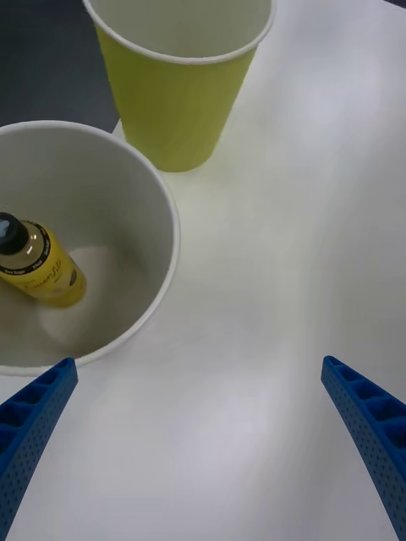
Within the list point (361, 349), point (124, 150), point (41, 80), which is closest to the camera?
point (124, 150)

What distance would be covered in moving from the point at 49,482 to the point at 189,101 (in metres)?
0.484

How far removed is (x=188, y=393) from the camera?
1.482 feet

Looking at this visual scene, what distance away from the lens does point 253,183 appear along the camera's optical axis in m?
0.560

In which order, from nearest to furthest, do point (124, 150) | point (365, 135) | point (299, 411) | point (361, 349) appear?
point (124, 150)
point (299, 411)
point (361, 349)
point (365, 135)

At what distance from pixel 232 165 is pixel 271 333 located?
28.8 cm

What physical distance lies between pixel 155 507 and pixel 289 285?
1.153 feet

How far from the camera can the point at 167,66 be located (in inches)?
12.70

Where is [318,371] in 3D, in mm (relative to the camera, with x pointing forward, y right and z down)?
(484, 171, 145)

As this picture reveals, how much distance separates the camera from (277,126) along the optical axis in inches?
23.69

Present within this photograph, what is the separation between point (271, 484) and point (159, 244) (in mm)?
348

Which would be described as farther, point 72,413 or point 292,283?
point 292,283

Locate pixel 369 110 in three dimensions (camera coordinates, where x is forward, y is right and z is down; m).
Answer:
(0.644, 0.328, -0.318)

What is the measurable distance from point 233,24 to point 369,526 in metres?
0.679

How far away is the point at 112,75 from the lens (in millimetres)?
395

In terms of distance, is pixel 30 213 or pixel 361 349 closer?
pixel 30 213

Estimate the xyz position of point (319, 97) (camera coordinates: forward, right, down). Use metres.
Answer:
(0.635, 0.227, -0.337)

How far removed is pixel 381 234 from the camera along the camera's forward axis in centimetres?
56.6

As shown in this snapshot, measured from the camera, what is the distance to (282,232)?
0.542m

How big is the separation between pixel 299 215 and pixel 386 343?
24.2cm

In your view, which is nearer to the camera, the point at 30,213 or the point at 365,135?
the point at 30,213

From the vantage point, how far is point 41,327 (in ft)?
1.438

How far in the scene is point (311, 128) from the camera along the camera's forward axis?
2.006 ft
